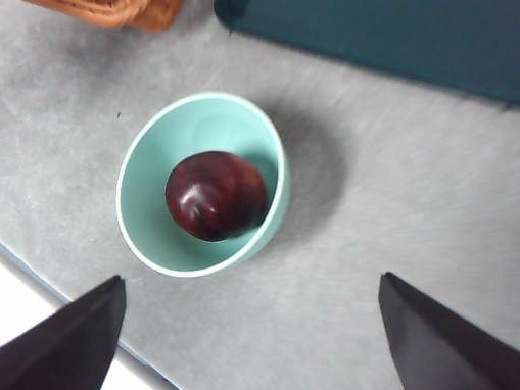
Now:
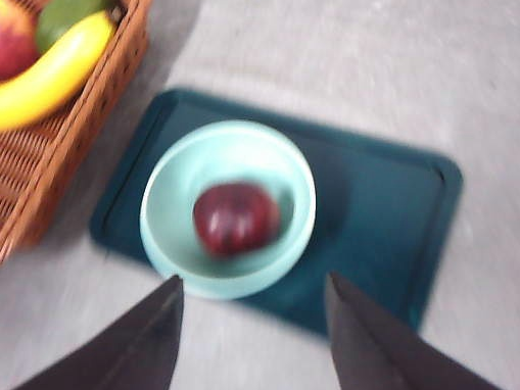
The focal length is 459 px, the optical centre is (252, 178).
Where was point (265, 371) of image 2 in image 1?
[382, 120]
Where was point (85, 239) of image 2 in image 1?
[210, 20]
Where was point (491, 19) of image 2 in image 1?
out of view
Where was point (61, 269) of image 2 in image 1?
[190, 45]
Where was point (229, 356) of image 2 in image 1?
[345, 110]
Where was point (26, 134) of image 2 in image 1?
out of view
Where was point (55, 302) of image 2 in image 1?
[184, 73]
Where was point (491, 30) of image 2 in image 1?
out of view
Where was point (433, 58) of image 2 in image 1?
out of view
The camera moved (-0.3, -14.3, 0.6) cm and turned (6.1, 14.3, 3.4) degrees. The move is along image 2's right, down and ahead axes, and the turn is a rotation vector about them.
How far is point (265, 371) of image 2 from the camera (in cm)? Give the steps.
Match in image 1: (382, 120)
Lens distortion: small
With the camera's turn undone = (382, 120) rotated by (-6.1, -14.3, -3.4) degrees = (261, 167)
Disparity in y = 167 - 371 = -204 px
Pixels from centre = 167 - 178 = -11 px
Depth = (focal length * move down - pixels from centre * move ahead) / disparity = (459 * (-14.3) - (-11) * 0.6) / (-204) = (-6563.7 - (-6.6)) / (-204) = -6557.1 / (-204) = 32.1 cm
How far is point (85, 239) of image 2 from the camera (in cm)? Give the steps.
Match in image 1: (210, 20)
Lens distortion: small
With the camera's turn undone = (210, 20) rotated by (-6.1, -14.3, -3.4) degrees = (84, 72)
Disparity in y = 72 - 239 = -167 px
Pixels from centre = 72 - 178 = -106 px
Depth = (focal length * move down - pixels from centre * move ahead) / disparity = (459 * (-14.3) - (-106) * 0.6) / (-167) = (-6563.7 - (-63.6)) / (-167) = -6500.1 / (-167) = 38.9 cm
